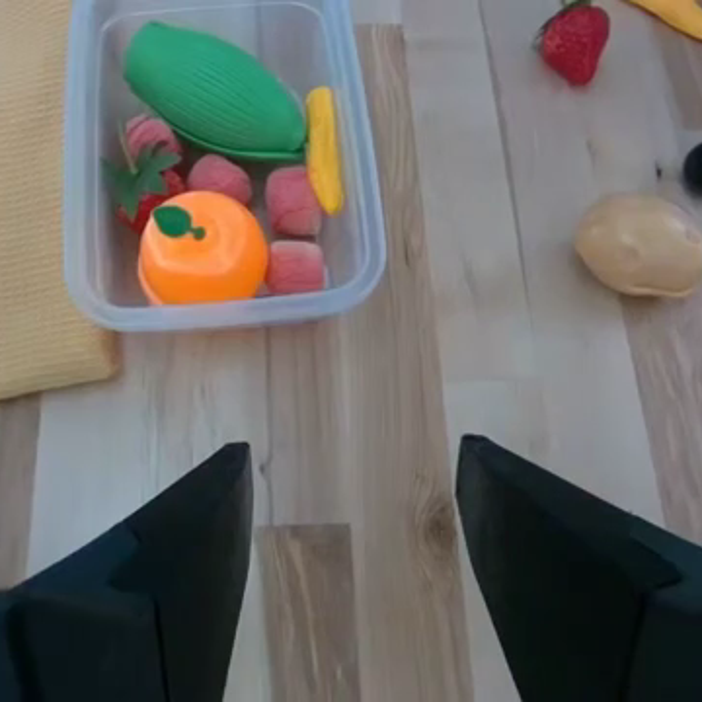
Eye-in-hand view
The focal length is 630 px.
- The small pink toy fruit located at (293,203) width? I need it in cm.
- 2.2 cm
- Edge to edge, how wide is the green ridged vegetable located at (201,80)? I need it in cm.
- 4.5 cm
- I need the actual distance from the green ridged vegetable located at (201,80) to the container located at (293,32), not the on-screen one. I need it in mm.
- 89 mm
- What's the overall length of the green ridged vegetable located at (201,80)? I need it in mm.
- 86 mm
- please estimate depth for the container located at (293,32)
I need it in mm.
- 336 mm
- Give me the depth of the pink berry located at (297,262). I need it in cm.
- 27.1 cm
